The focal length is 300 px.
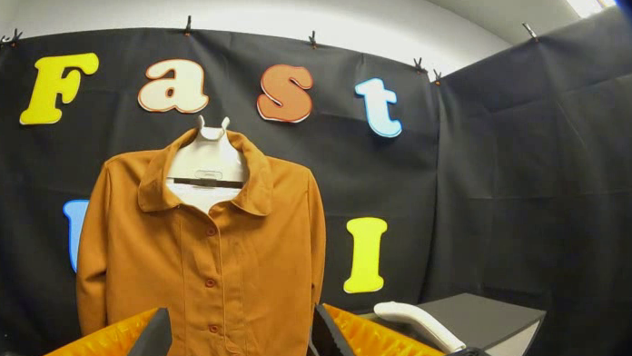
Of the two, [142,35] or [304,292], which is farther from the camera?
[142,35]

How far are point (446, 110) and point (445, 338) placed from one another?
1284 millimetres

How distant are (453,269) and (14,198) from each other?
169.5 cm

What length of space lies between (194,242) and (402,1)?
84.12 inches

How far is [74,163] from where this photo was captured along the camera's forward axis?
0.681 m

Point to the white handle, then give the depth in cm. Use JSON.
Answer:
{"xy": [419, 323], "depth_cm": 49.2}

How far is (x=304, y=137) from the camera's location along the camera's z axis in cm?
105.9

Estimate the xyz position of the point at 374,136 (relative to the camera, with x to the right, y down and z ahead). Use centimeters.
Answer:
(24.4, -19.0, 119.2)

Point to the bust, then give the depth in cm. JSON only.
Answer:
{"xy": [207, 159], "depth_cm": 47.8}

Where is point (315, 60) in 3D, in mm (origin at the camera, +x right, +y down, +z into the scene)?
(21, -558, 1157)

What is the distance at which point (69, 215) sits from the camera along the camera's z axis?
2.136 feet

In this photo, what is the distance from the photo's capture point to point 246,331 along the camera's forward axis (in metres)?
0.416

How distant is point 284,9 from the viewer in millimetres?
1221

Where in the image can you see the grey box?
(487, 319)

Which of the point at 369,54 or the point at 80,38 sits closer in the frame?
the point at 80,38

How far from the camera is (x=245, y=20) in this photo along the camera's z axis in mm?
1110

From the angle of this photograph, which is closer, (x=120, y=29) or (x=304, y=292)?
(x=304, y=292)

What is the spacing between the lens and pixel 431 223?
1.258m

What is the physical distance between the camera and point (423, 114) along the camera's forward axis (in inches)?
53.17

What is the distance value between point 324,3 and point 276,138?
3.278 ft
